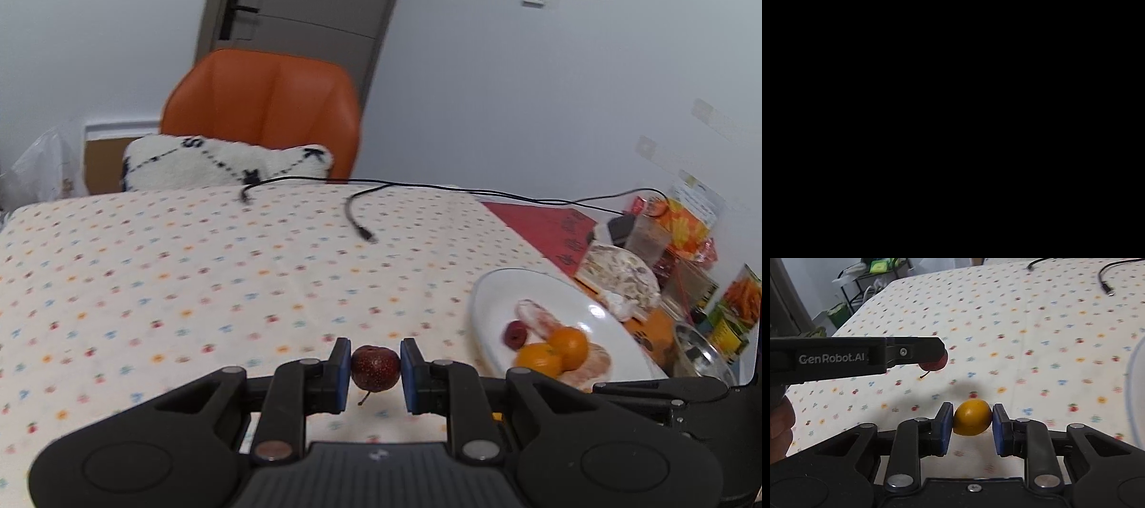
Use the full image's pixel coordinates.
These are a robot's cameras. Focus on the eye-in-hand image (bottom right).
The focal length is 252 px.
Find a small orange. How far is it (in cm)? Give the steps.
Pixel: (972, 417)
Edge pixels: (971, 435), (973, 398)
Span in pixels = √((973 − 971)² + (435 − 398)²) = 37 px
Real span ≈ 2.0 cm
Distance = focal length × real span / span in pixels = 252 × 2.0 / 37 = 13.6 cm
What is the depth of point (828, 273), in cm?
207.9
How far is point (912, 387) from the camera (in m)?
0.250
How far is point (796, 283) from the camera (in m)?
2.118
